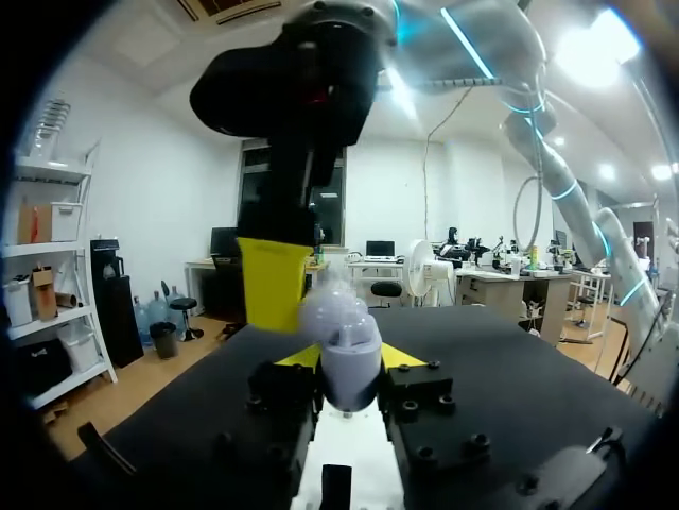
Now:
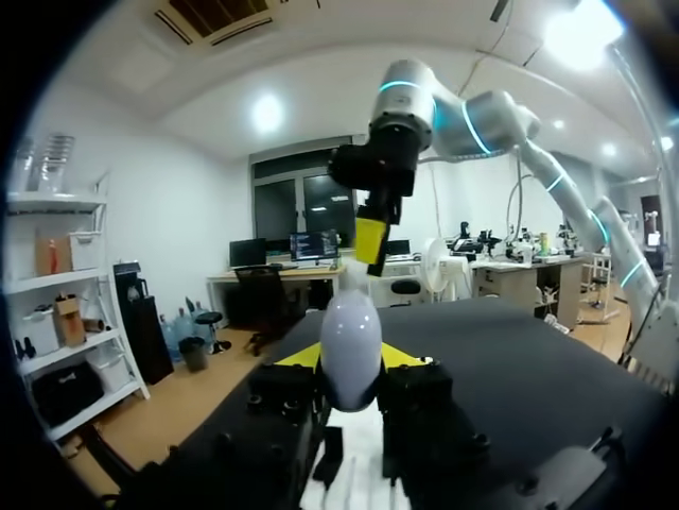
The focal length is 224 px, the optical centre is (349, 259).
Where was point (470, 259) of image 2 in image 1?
[456, 266]
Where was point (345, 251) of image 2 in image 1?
[327, 247]
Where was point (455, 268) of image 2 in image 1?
[440, 273]
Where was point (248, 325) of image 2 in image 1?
[223, 315]
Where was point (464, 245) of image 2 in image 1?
[450, 251]
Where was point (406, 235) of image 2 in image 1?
[391, 236]
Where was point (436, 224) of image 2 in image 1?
[423, 227]
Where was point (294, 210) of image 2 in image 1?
hidden
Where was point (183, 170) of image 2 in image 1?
[173, 150]
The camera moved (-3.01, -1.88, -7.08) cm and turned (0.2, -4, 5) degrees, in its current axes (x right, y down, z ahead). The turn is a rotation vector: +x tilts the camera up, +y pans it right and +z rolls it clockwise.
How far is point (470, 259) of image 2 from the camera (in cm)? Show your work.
Match in image 1: (456, 266)
Lens distortion: too large to triangulate
Depth by eye ~ 172.8 cm
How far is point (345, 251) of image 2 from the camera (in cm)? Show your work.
Match in image 1: (327, 247)
Lens distortion: small
Without the rotation = (327, 247) rotated by (-0.2, 4, -5) degrees = (342, 249)
Disparity in x = 342 - 345 = -3 px, too small to triangulate
Depth by eye ~ 304.1 cm
